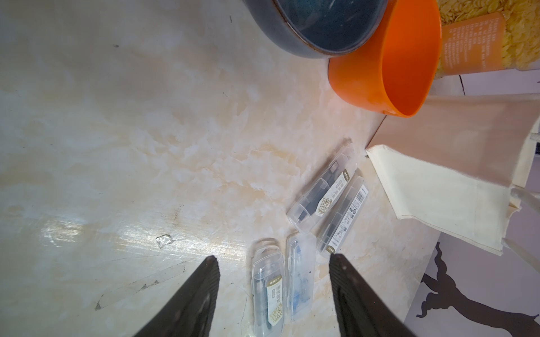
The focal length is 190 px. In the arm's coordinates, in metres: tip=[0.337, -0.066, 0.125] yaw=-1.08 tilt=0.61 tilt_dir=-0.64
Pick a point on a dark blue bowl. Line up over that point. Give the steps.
Dark blue bowl: at (293, 26)
Spot straight below the gripper: (212, 194)
Gap right in the picture ≈ 0.043 m
Gap up in the picture ≈ 0.125 m
Picture right, in the arm's axes = (cos(yaw), sin(yaw)) = (cos(-1.08), sin(-1.08)) = (0.471, -0.882)
Picture up, in the arm's axes = (-sin(yaw), cos(yaw)) = (0.882, 0.471)
Move = gap right × picture right + gap up × picture up = 0.043 × (0.471, -0.882) + 0.125 × (0.882, 0.471) = (0.131, 0.021) m
Target = tip + move = (0.337, -0.066) + (0.131, 0.021) = (0.468, -0.045) m
Distance to move = √(0.131² + 0.021²) = 0.133 m
Lined up to begin with (within 0.02 m)? 0.133 ≥ 0.02, so no
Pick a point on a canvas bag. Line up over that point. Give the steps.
Canvas bag: at (452, 157)
Spot straight below the gripper: (212, 194)
Gap right in the picture ≈ 0.261 m
Gap up in the picture ≈ 0.024 m
Picture right, in the arm's axes = (cos(yaw), sin(yaw)) = (cos(-1.08), sin(-1.08)) = (0.471, -0.882)
Picture up, in the arm's axes = (-sin(yaw), cos(yaw)) = (0.882, 0.471)
Move = gap right × picture right + gap up × picture up = 0.261 × (0.471, -0.882) + 0.024 × (0.882, 0.471) = (0.144, -0.219) m
Target = tip + move = (0.337, -0.066) + (0.144, -0.219) = (0.481, -0.285) m
Distance to move = √(0.144² + (-0.219)²) = 0.262 m
Lined up to begin with (within 0.02 m)? 0.262 ≥ 0.02, so no
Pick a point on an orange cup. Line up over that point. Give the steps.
Orange cup: at (381, 77)
Spot straight below the gripper: (212, 194)
Gap right in the picture ≈ 0.136 m
Gap up in the picture ≈ 0.101 m
Picture right, in the arm's axes = (cos(yaw), sin(yaw)) = (cos(-1.08), sin(-1.08)) = (0.471, -0.882)
Picture up, in the arm's axes = (-sin(yaw), cos(yaw)) = (0.882, 0.471)
Move = gap right × picture right + gap up × picture up = 0.136 × (0.471, -0.882) + 0.101 × (0.882, 0.471) = (0.153, -0.072) m
Target = tip + move = (0.337, -0.066) + (0.153, -0.072) = (0.490, -0.138) m
Distance to move = √(0.153² + (-0.072)²) = 0.169 m
Lined up to begin with (within 0.02 m)? 0.169 ≥ 0.02, so no
